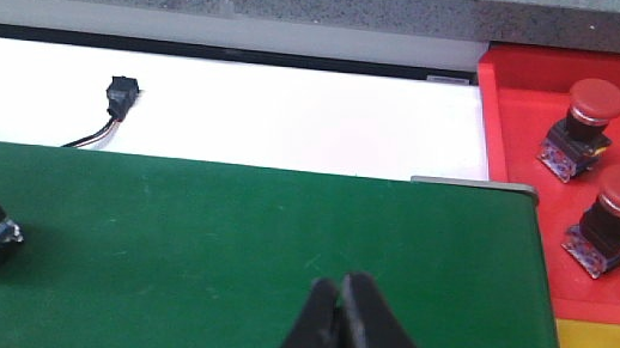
| fingers to the green conveyor belt seen at (152, 290) forward along the approach axis | 16.6 cm |
| sideways alignment to the green conveyor belt seen at (152, 290) | Left by 10.0 cm |
